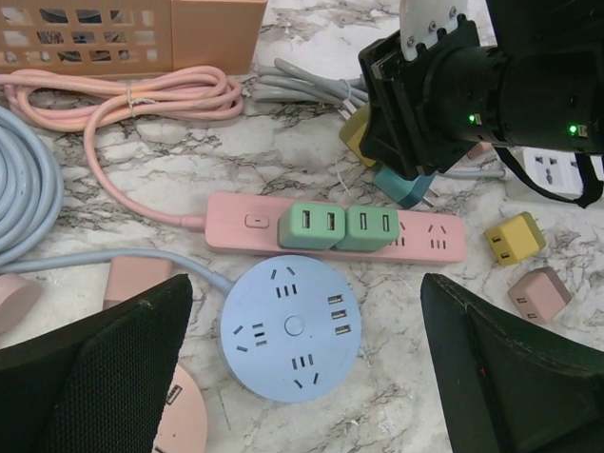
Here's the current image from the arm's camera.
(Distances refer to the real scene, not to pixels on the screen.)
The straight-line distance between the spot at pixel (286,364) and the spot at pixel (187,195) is 15.5 centimeters.
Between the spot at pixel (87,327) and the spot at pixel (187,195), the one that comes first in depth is the spot at pixel (87,327).
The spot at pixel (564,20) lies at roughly 16.3 centimeters from the camera.
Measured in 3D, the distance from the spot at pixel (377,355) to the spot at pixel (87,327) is 28.9 centimeters.
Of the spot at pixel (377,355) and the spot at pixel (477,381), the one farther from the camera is the spot at pixel (377,355).
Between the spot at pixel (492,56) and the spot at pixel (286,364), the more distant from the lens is the spot at pixel (286,364).
